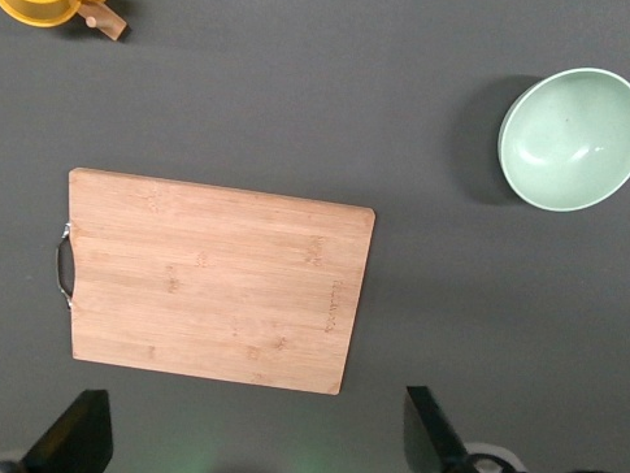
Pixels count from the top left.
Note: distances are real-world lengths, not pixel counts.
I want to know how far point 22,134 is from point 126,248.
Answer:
about 6.4 inches
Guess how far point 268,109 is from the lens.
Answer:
about 20.4 inches
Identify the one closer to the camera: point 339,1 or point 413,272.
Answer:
point 339,1
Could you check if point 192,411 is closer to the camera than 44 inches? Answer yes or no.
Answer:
yes
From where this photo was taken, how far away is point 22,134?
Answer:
about 20.5 inches
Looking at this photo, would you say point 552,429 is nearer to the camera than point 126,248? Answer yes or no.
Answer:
no
